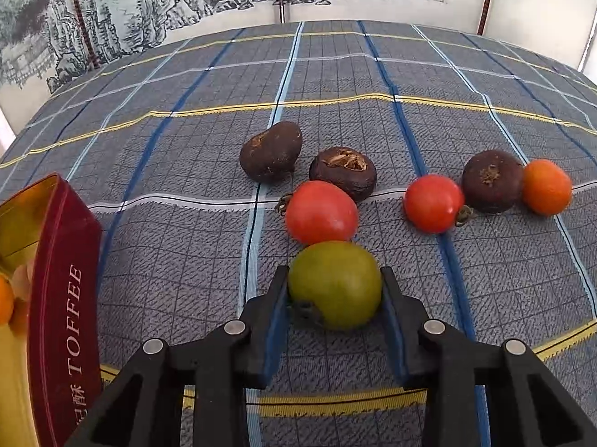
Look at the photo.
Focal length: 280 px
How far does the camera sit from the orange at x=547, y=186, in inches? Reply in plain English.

The distance between the lens and the orange at x=547, y=186 is 5.4in.

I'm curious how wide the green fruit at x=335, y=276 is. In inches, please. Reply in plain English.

The real width of the green fruit at x=335, y=276 is roughly 1.4in.

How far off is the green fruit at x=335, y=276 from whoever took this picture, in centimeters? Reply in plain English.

Looking through the camera, the green fruit at x=335, y=276 is about 9.7cm away.

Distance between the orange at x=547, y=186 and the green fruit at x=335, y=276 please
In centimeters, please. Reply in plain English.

The vector from the orange at x=547, y=186 to the green fruit at x=335, y=276 has a length of 14.2cm.

